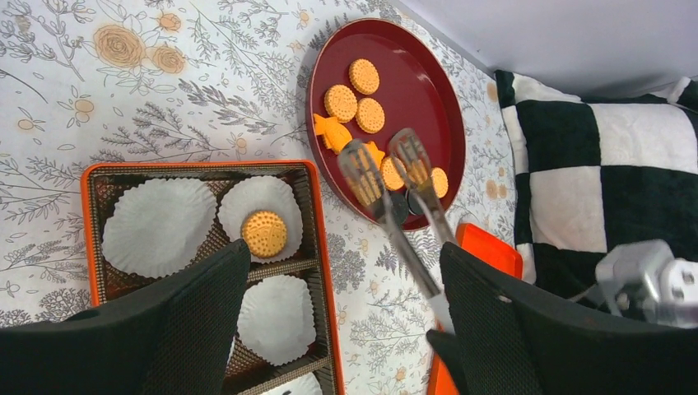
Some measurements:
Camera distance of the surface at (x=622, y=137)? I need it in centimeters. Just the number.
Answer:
61.5
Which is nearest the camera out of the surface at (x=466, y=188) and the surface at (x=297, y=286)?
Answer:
surface at (x=297, y=286)
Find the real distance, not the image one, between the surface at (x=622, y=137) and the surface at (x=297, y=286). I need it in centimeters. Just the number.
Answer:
61.7
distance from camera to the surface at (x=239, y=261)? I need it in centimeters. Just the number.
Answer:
13.3
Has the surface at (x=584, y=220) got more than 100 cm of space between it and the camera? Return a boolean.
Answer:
False
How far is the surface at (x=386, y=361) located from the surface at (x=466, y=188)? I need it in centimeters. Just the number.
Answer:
32.4
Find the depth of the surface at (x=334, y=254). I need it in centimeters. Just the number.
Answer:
44.3
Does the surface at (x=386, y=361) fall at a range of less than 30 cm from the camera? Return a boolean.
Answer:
False
